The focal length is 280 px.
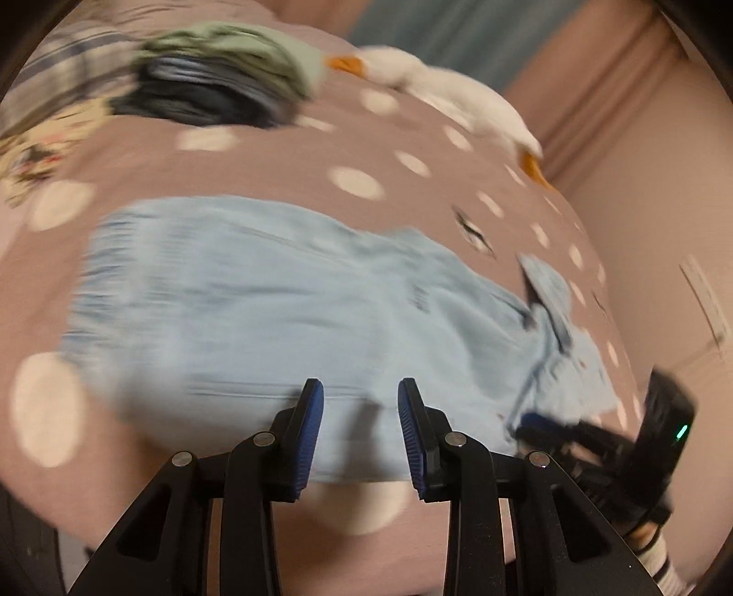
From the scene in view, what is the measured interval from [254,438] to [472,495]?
0.063 m

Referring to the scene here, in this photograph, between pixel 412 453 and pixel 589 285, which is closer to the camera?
pixel 412 453

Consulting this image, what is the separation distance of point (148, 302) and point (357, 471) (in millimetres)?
148

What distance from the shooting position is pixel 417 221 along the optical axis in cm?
33.7

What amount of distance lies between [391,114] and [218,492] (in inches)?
23.98

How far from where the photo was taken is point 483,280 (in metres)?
0.304

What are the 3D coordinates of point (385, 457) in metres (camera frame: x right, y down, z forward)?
(0.011, 0.082, 0.148)

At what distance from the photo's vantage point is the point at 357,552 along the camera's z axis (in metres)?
0.115

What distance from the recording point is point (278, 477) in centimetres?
6.4

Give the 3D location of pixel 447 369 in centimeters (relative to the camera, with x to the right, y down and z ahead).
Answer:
(6.3, 4.2, 21.0)

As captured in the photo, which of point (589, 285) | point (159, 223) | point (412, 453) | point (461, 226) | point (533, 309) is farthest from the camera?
point (589, 285)

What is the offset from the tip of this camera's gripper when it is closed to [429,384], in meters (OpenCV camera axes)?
(0.045, 0.014, 0.059)

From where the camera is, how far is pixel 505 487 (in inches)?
2.47

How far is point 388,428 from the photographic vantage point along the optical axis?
0.156 meters

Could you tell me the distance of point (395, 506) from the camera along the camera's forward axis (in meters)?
0.140

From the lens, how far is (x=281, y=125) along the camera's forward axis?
0.325 m

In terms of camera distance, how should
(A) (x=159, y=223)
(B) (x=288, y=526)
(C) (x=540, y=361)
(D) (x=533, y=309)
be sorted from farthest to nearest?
(D) (x=533, y=309) → (C) (x=540, y=361) → (A) (x=159, y=223) → (B) (x=288, y=526)

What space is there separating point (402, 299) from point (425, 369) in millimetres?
58

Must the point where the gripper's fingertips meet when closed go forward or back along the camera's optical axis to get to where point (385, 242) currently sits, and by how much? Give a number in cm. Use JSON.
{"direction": "forward", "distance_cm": 10.6}

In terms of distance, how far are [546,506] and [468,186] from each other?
589 mm

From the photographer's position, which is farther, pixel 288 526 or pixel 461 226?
pixel 461 226

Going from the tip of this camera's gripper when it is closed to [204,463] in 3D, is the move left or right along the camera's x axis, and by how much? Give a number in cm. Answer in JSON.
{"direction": "left", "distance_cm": 4.8}

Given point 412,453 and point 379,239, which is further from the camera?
point 379,239

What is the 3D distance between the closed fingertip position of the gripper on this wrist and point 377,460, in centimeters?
5.1

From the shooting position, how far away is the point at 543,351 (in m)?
0.309

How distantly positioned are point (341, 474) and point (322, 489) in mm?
13

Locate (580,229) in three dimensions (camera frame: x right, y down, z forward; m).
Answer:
(0.766, -0.307, 0.763)
